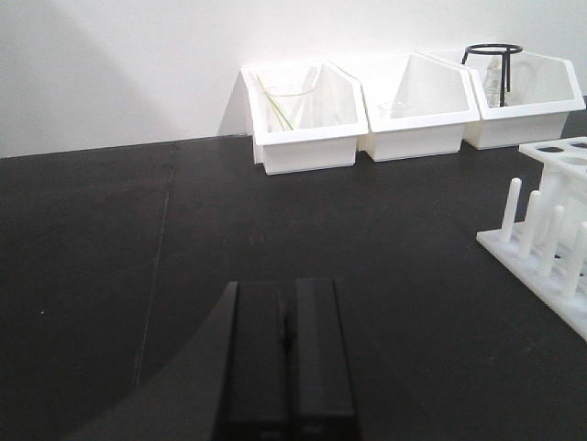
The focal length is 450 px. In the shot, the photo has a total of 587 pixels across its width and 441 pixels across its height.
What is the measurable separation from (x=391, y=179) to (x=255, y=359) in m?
0.539

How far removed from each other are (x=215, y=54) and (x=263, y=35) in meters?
0.087

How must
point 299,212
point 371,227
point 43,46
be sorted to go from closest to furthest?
1. point 371,227
2. point 299,212
3. point 43,46

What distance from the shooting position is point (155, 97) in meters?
0.776

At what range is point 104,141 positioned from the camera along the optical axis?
0.796m

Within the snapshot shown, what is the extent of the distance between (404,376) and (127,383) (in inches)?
7.70

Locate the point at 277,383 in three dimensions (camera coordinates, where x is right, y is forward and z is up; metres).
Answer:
(-0.001, 0.080, -0.032)

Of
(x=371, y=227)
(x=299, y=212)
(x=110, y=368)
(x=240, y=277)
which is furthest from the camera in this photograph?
(x=299, y=212)

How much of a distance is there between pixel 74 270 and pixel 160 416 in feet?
1.435

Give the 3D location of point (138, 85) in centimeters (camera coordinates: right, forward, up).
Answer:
(-24.2, 76.3, 19.3)

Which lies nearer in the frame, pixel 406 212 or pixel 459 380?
pixel 459 380

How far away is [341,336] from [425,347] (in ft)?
0.909

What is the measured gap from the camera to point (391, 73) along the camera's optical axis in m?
0.813

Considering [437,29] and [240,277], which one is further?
[437,29]

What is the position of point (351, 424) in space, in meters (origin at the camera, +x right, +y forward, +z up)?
(0.010, 0.069, -0.034)

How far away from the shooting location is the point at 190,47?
29.48 inches

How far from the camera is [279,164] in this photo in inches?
24.97

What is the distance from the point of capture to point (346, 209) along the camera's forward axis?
536mm

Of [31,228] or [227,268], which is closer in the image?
[227,268]

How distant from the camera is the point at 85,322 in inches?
15.17

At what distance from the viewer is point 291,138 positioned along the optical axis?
0.600 meters

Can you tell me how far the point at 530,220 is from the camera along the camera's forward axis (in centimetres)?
39.6

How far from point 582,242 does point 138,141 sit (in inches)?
26.82
